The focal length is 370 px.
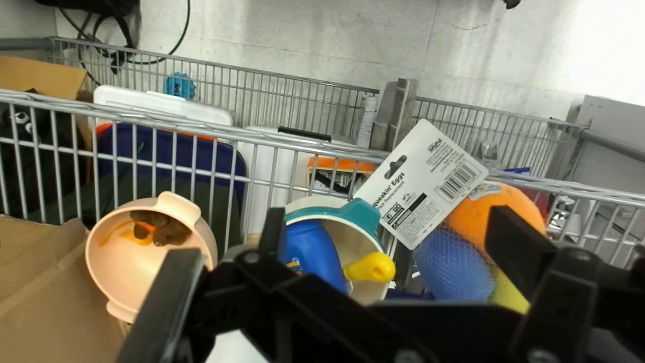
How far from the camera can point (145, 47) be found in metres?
1.037

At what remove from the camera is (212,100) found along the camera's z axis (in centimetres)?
101.8

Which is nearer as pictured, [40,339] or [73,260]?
[40,339]

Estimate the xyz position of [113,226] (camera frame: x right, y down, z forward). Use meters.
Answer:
(-0.202, 0.043, 0.358)

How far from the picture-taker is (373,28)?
982 millimetres

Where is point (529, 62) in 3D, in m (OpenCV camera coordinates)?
(0.548, -0.314, 0.975)

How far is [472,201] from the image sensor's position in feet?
1.073

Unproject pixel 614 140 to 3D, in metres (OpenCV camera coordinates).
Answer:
(0.650, -0.091, 0.823)

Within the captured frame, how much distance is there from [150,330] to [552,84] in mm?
1150

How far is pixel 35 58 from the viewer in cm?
93.2

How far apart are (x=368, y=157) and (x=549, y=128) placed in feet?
2.763

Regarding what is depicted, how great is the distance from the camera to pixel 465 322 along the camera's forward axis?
89 millimetres

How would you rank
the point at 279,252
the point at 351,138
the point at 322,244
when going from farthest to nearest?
the point at 351,138 > the point at 322,244 > the point at 279,252

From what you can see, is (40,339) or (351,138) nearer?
(40,339)

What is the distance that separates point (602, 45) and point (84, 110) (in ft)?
3.774

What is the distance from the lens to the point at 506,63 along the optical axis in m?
0.981

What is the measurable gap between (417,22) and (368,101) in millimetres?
275

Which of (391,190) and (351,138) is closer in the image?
(391,190)

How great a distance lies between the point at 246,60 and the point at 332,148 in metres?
0.757

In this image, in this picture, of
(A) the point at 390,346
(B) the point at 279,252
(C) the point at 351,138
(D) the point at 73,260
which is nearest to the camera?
(A) the point at 390,346

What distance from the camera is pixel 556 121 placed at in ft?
3.134

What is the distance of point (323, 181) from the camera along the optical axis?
0.762 m

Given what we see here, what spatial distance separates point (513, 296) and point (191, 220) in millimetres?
303
